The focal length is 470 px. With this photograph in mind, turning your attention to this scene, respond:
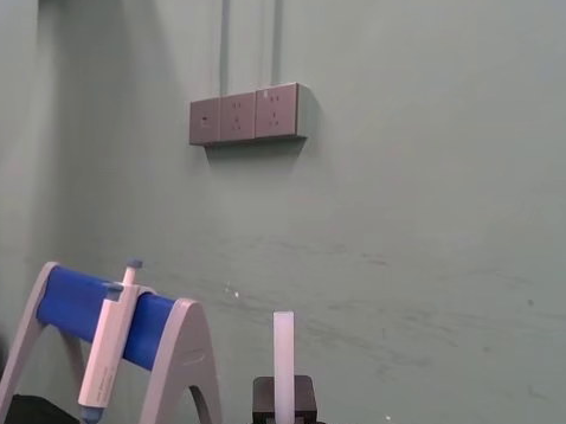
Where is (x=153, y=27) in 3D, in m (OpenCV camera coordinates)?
(-0.298, -0.422, 1.058)

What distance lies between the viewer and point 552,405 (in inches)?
22.68

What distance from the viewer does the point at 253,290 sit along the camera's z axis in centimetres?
86.1

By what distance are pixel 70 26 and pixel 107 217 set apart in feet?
1.891

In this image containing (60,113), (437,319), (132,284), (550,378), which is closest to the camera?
(132,284)

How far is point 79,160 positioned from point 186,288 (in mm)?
532

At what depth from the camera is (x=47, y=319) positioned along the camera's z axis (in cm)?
56.1

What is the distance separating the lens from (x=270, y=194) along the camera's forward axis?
0.844m

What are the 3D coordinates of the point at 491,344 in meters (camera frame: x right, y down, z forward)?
(0.272, 0.173, 0.618)

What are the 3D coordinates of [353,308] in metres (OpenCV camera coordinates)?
(0.110, 0.152, 0.739)

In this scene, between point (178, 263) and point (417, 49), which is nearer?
point (417, 49)

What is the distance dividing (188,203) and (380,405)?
1.757ft

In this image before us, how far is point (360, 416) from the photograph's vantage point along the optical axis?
72.5 cm

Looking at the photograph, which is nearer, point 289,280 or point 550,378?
point 550,378

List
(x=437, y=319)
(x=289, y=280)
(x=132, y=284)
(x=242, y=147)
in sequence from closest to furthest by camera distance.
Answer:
(x=132, y=284)
(x=437, y=319)
(x=289, y=280)
(x=242, y=147)

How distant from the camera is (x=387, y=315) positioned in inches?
27.75

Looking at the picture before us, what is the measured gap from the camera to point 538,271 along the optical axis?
0.591 metres

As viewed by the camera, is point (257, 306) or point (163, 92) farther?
point (163, 92)

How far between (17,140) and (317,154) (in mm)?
1169

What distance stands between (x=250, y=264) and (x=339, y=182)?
0.235 metres

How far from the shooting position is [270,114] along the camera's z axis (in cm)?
79.9

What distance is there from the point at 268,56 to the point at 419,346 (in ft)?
1.826

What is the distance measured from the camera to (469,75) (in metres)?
0.649
